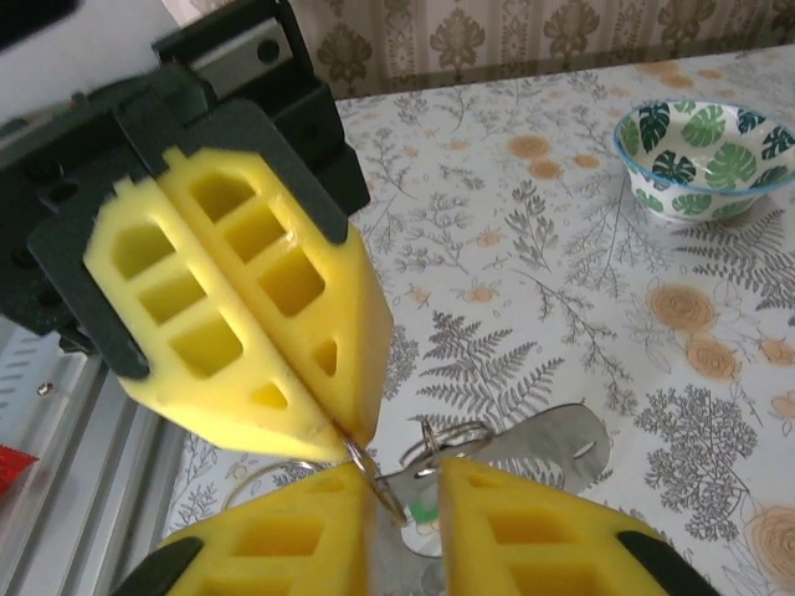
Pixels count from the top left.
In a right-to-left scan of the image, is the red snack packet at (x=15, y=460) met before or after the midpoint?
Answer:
After.
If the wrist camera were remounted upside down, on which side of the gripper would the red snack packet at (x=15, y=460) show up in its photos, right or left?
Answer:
Right.
